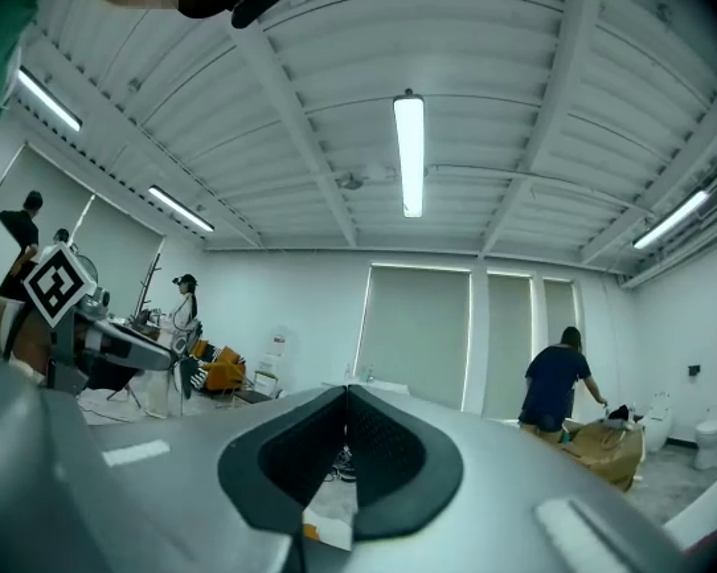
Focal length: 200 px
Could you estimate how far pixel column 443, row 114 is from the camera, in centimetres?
118.7 centimetres
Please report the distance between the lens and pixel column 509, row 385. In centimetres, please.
218.8 centimetres
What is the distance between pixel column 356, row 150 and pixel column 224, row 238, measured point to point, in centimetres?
363.0 centimetres
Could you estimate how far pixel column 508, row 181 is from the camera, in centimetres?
161.5 centimetres
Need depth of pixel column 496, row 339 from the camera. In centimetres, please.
242.0 centimetres
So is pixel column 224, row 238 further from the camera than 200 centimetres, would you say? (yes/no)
yes
